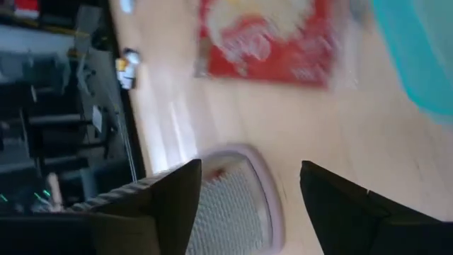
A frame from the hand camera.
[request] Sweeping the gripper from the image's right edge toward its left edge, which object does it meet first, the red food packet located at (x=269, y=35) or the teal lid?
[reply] the teal lid
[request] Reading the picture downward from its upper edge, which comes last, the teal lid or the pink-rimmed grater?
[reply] the pink-rimmed grater
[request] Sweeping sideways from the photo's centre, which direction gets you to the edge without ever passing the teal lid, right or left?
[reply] left
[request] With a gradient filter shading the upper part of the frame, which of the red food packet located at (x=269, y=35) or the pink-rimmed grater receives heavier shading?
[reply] the red food packet
